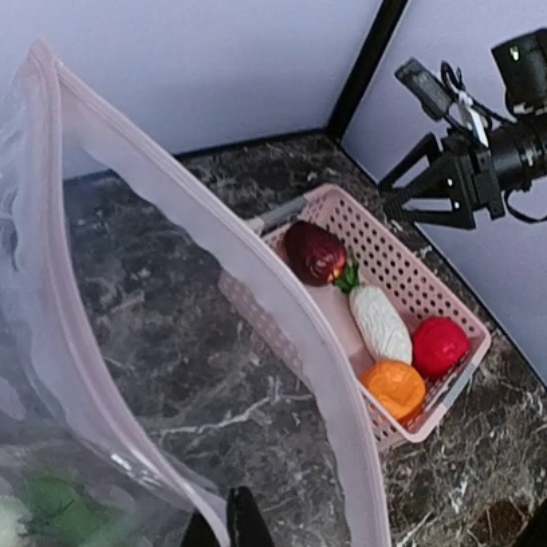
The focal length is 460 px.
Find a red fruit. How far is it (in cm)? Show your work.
Pixel: (315, 254)
Edges: (292, 224), (334, 280)
Size in the image = sqrt((334 - 292)**2 + (280 - 224)**2) = 70 px
Actual size ~ 8.7 cm
Depth = focal length * actual size / size in the image = 460 * 8.7 / 70 = 57.2 cm
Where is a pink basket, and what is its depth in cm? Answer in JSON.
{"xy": [420, 296], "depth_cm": 55.4}
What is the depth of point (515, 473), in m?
0.468
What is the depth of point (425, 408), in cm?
45.1
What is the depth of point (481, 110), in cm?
33.4
